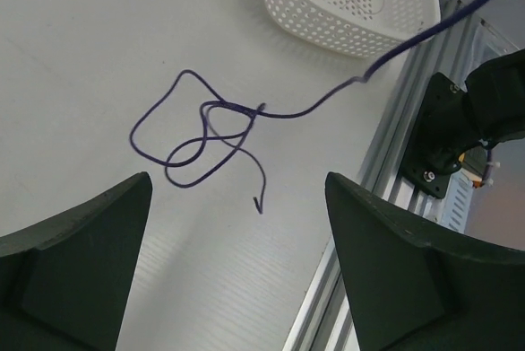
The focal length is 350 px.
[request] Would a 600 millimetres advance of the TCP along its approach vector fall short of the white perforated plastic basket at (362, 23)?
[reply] No
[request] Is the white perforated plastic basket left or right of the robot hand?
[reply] Right
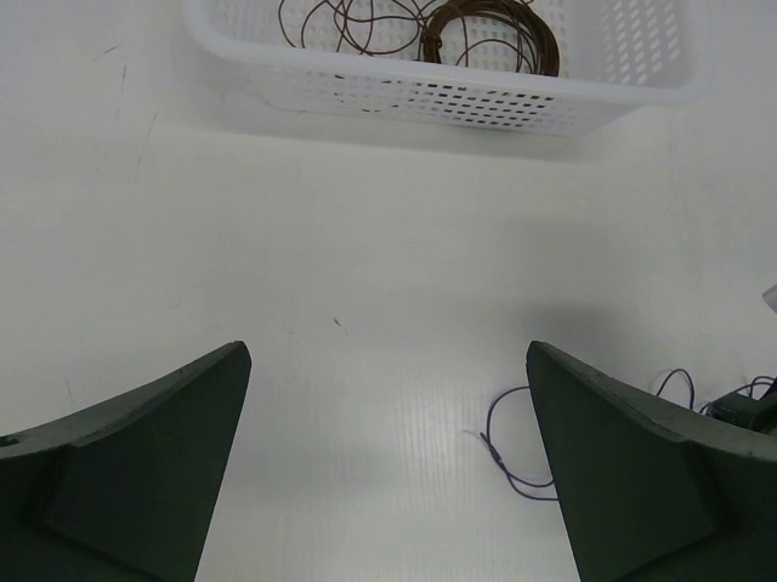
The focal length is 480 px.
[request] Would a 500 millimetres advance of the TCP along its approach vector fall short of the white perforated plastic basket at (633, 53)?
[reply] No
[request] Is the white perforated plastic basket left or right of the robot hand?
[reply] Right
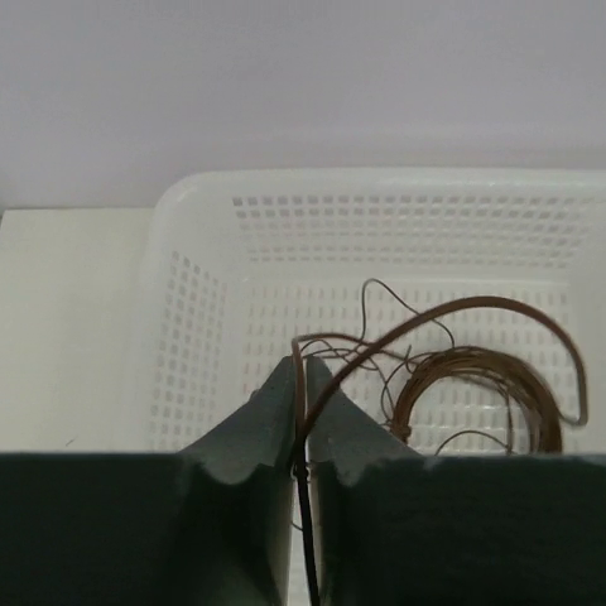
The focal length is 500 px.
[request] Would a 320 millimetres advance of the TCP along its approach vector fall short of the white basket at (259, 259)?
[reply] No
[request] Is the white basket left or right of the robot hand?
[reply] Left
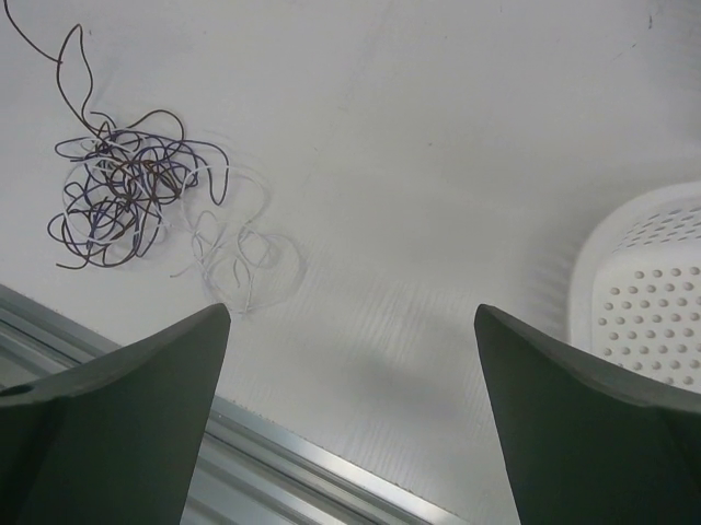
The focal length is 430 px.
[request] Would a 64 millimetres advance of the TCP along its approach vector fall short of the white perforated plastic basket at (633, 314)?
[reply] Yes
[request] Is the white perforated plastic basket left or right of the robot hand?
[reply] Right
